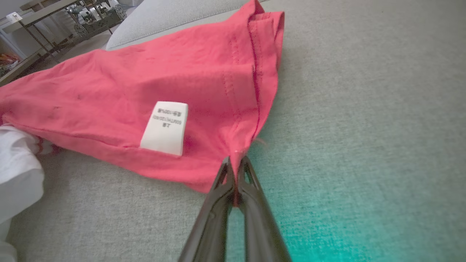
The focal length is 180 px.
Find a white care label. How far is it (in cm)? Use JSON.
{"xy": [164, 128], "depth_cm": 11.0}
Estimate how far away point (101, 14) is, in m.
2.189
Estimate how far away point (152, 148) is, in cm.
11.2
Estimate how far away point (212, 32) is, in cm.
14.1
